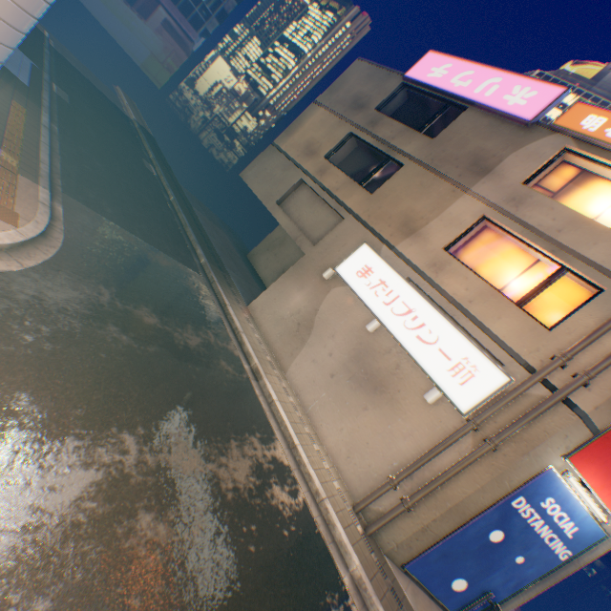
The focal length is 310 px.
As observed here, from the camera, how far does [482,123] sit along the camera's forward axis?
35.6 feet

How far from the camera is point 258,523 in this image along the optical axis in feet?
17.5

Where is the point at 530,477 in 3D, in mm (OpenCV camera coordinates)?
(5295, 4059, 7195)

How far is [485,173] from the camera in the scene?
33.1ft

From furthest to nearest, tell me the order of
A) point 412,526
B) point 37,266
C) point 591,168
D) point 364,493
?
point 591,168 → point 364,493 → point 412,526 → point 37,266

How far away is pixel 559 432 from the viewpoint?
22.9 feet

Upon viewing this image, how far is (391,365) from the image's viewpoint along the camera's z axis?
30.3ft

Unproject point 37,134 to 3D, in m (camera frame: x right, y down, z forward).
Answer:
(-7.42, -4.75, 8.47)

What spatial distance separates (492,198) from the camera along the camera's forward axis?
969 centimetres

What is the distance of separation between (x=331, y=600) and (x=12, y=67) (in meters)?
17.8

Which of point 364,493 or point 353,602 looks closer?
point 353,602

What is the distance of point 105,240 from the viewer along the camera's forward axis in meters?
7.87

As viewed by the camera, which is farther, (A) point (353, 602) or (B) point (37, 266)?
(A) point (353, 602)

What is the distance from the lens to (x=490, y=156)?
10.2 m

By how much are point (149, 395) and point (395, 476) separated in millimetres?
6260

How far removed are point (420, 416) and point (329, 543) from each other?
12.5 feet

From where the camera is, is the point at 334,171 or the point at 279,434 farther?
the point at 334,171

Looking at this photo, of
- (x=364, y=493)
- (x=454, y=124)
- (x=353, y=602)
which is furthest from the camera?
(x=454, y=124)

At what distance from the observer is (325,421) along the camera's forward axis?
9.55 metres

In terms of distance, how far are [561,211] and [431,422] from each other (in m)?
6.95

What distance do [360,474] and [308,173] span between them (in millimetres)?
12304

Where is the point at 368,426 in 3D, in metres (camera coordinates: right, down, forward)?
(1.82, 3.52, 8.91)

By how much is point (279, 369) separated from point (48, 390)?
723 centimetres
